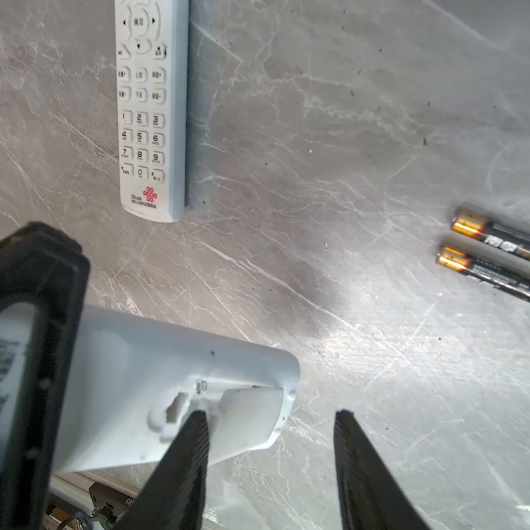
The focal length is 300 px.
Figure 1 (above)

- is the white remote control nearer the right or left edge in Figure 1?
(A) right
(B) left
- (B)
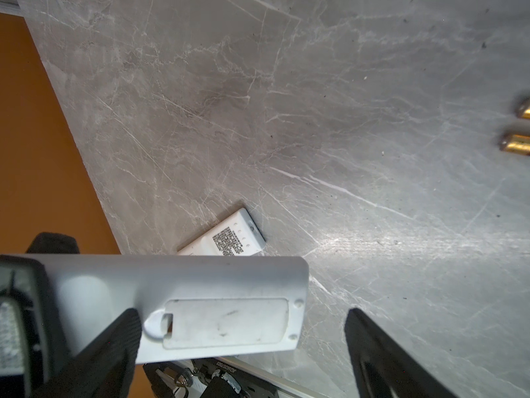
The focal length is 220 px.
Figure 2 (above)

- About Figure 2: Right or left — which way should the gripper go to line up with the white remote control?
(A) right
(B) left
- (B)
